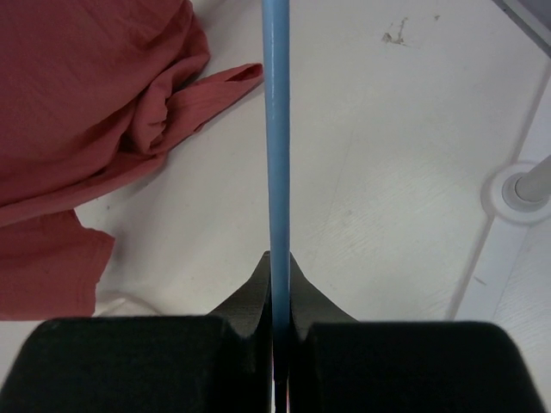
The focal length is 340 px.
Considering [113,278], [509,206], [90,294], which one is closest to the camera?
[509,206]

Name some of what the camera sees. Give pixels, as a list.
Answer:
- hanger (275, 129)

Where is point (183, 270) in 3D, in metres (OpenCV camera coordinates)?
(-0.126, 0.075, 0.432)

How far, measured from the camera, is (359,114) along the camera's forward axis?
1.266 ft

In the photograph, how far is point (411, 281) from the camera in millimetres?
344

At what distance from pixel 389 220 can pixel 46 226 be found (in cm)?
37.1

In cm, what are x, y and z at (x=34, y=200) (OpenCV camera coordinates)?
(-22.8, -1.0, 30.8)

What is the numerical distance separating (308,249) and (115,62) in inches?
11.16

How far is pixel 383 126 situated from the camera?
0.38 metres

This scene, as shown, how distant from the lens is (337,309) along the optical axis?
0.09 metres

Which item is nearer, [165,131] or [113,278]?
[165,131]

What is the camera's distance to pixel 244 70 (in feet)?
1.36

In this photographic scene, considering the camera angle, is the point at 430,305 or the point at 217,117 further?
the point at 217,117

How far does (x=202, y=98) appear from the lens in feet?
1.36

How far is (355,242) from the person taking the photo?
368 mm

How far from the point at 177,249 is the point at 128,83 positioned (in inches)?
8.10

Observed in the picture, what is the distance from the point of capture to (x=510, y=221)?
309 mm

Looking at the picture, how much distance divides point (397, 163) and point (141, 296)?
361 millimetres
